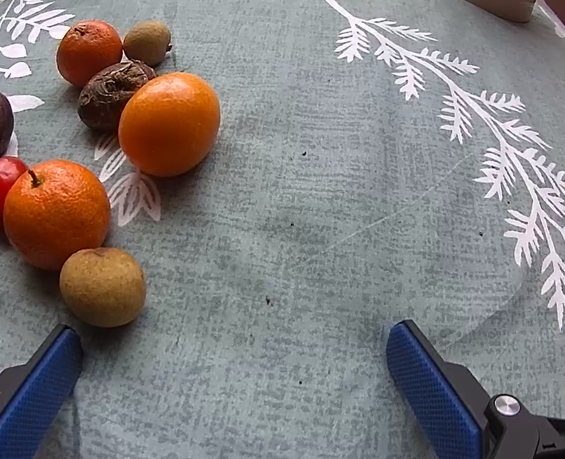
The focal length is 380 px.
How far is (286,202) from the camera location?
0.463 feet

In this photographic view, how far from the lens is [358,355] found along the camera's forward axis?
11.1cm

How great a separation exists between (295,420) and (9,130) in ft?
0.605

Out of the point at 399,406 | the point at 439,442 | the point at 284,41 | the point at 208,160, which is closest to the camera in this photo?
the point at 439,442

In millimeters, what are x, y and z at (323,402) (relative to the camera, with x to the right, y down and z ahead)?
(13, 50, 102)

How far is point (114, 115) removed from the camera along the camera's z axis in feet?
0.489

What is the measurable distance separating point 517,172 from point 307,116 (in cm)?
10.9

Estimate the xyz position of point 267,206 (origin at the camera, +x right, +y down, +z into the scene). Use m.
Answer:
(-0.005, -0.009, 0.140)

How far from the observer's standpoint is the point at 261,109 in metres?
0.168

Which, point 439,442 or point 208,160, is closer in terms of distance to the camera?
point 439,442

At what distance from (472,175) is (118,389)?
0.163 metres

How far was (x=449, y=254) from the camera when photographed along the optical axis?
0.132 metres

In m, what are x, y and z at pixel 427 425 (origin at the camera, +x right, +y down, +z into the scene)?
(0.039, 0.050, 0.082)

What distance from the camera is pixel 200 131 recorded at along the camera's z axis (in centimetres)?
13.2

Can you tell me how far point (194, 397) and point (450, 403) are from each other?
0.228ft

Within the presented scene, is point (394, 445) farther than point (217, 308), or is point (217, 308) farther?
point (217, 308)

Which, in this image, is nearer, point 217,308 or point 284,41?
point 217,308

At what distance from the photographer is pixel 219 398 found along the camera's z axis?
9.9cm

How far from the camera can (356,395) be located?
4.07 inches

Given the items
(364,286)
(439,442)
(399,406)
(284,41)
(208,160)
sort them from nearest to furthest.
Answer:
(439,442) → (399,406) → (364,286) → (208,160) → (284,41)

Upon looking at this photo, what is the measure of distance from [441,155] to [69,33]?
201mm

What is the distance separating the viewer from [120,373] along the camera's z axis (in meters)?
0.100

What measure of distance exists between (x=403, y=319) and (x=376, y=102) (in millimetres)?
109
